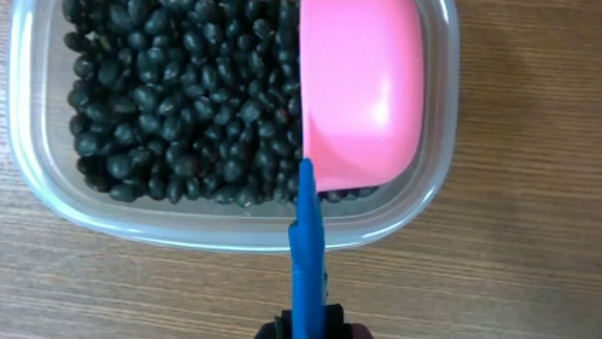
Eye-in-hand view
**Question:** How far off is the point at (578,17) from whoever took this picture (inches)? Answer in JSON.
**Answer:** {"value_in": 9.4}

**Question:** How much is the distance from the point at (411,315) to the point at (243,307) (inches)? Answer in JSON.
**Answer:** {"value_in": 3.5}

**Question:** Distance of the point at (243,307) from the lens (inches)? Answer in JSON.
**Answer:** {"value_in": 9.4}

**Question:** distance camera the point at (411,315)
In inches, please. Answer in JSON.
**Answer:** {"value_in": 9.4}

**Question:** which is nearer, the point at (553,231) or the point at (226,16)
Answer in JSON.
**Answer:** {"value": "point at (226,16)"}

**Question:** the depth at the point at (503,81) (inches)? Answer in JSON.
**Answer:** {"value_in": 9.4}

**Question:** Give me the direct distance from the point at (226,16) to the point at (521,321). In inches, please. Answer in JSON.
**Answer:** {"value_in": 8.4}

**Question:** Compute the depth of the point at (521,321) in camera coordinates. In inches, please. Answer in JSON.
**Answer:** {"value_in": 9.4}

